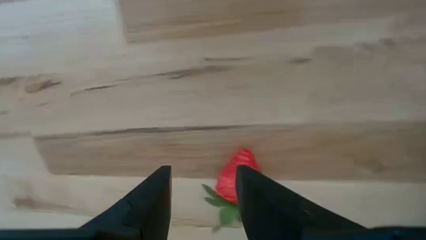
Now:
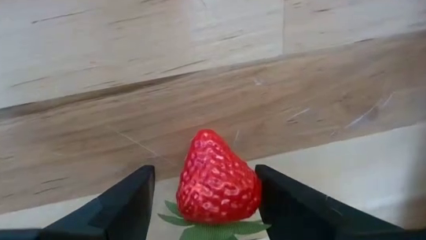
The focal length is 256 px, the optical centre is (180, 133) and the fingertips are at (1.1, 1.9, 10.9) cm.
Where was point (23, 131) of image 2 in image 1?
[152, 139]
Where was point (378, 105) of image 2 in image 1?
[382, 164]
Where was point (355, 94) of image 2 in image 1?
[361, 153]
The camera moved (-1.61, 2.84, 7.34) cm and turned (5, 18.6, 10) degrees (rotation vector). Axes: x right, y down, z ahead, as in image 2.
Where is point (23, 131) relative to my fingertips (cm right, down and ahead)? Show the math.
Match in image 1: (152, 139)
Lens distortion: small
Without the rotation = (152, 139) rotated by (-5, -18.6, -10) degrees = (65, 176)
Parallax in y = 176 - 131 = 45 px
Pixels from centre = 176 - 133 = 43 px
Depth = (focal length · move down - pixels from centre · move ahead) / parallax = (256 · 2.84 - 43 · 7.34) / 45 = (727.04 - 315.62) / 45 = 411.42 / 45 = 9.1 cm
Right of the camera = (x - centre x) · depth / focal length = (23 - 180) · 9.1 / 256 = -5.6 cm
Down from the camera = (y - centre y) · depth / focal length = (131 - 133) · 9.1 / 256 = -0.1 cm
From the fingertips = (right, down, depth) - fingertips = (-5.6, -0.1, 9.1) - (1.1, 1.9, 10.9) = (-6.7, -2.0, -1.8) cm
Between the fingers? no
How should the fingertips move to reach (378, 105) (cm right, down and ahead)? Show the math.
Match in image 1: (382, 164)
Lens distortion: small
Without the rotation = (382, 164) rotated by (-5, -18.6, -10) degrees = (276, 156)
Parallax in x = 276 - 378 = -102 px
Pixels from centre = 276 - 180 = 96 px
Depth = (focal length · move right - pixels from centre · move ahead) / parallax = (256 · (-1.61) - 96 · 7.34) / (-102) = (-412.16 - 704.64) / (-102) = -1116.8 / (-102) = 10.9 cm
Right of the camera = (x - centre x) · depth / focal length = (378 - 180) · 10.9 / 256 = 8.4 cm
Down from the camera = (y - centre y) · depth / focal length = (105 - 133) · 10.9 / 256 = -1.2 cm
From the fingertips = (right, down, depth) - fingertips = (8.4, -1.2, 10.9) - (1.1, 1.9, 10.9) = (7.3, -3.1, 0.0) cm
Between the fingers? no
